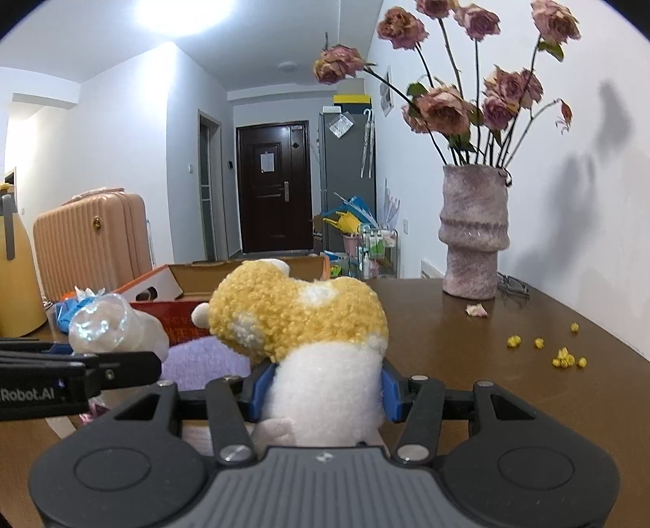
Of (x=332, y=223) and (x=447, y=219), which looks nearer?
(x=447, y=219)

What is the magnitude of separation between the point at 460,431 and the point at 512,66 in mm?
803

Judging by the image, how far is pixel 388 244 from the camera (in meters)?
2.016

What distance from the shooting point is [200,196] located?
3336 mm

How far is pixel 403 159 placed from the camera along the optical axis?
5.766ft

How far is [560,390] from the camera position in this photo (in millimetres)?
240

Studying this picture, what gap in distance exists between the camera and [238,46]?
239.7cm

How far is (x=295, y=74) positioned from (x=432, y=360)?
14.516 ft

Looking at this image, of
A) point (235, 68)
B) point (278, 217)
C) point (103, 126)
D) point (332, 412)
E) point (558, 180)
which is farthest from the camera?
point (278, 217)

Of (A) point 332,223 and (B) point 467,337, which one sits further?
(A) point 332,223

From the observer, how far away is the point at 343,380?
0.113 metres

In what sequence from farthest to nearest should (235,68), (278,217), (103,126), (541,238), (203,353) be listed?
(278,217), (235,68), (103,126), (541,238), (203,353)

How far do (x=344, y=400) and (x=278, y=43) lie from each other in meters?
3.698

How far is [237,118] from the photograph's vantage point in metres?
4.114

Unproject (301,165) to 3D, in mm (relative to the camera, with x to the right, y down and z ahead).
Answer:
(-388, -2004, 4426)

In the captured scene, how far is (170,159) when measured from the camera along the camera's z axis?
2463mm

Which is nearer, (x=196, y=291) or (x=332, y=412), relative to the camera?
(x=332, y=412)

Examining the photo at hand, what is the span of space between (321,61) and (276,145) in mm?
4529

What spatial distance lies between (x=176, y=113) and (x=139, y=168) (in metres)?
0.678

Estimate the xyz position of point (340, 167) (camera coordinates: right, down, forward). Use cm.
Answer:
(14.7, -126.5, 287.0)

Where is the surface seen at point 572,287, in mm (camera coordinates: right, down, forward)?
(480, -12, 444)

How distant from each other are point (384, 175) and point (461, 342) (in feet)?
7.713

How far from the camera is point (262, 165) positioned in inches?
174.36
